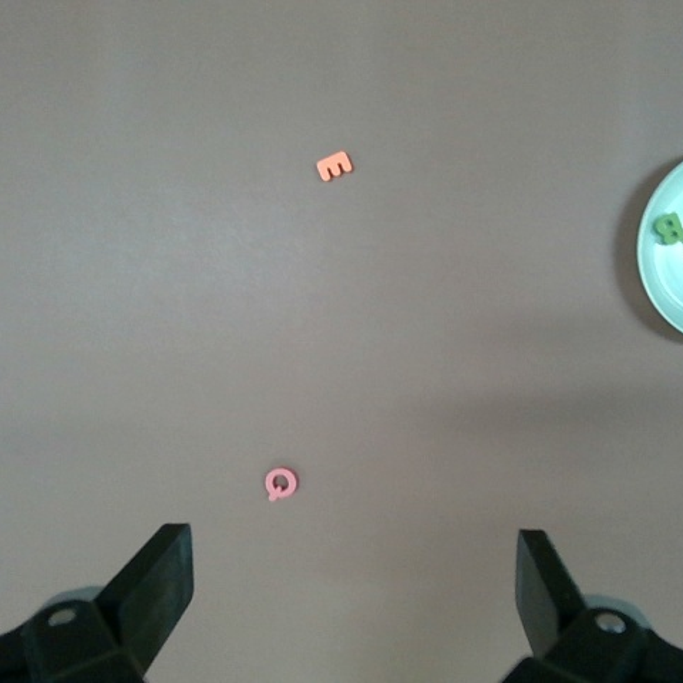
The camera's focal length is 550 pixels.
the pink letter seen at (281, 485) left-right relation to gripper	left
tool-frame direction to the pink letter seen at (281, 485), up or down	down
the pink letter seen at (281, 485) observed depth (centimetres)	58.9
